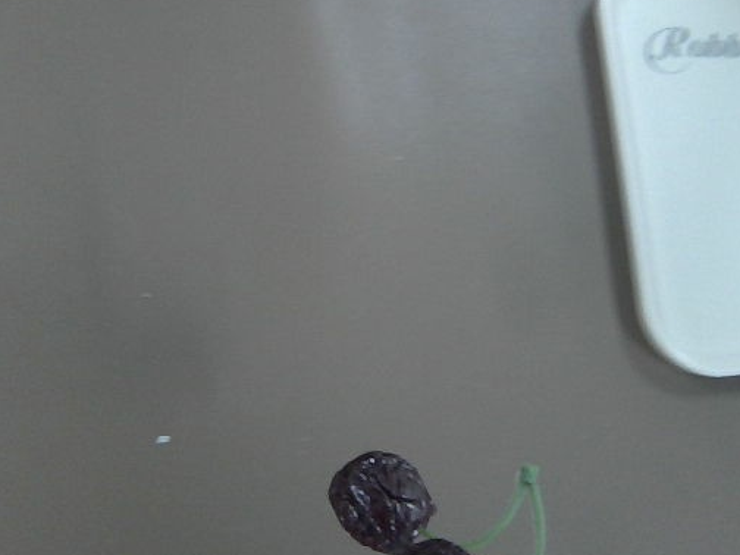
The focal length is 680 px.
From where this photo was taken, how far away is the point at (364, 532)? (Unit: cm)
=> 17cm
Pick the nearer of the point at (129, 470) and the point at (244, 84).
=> the point at (129, 470)
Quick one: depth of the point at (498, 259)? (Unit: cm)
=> 31cm
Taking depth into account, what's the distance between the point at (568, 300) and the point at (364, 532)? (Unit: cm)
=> 18cm
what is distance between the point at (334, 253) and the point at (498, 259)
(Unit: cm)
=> 8cm
